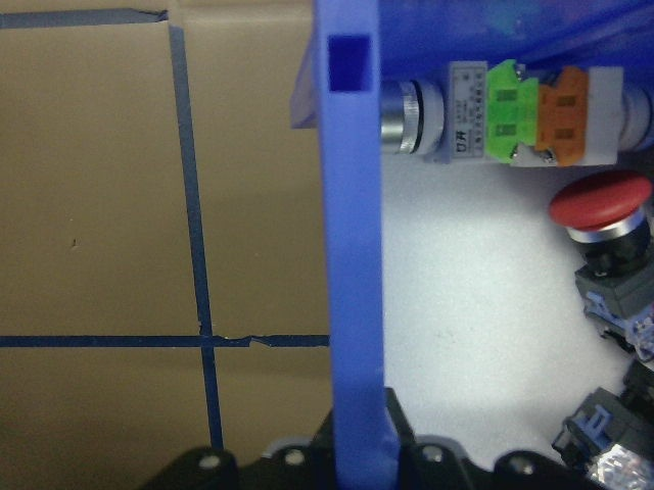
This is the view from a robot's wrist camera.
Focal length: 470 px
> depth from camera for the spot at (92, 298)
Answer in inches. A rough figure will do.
Close to 15 in.
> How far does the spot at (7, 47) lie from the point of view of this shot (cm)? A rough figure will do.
Close to 33 cm.
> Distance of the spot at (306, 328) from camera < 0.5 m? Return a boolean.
True
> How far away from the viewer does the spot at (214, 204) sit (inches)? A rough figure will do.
Roughly 14 in from the viewpoint.
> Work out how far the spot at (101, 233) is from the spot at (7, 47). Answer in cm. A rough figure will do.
Roughly 14 cm.
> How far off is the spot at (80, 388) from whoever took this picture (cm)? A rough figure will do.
I'd estimate 39 cm.
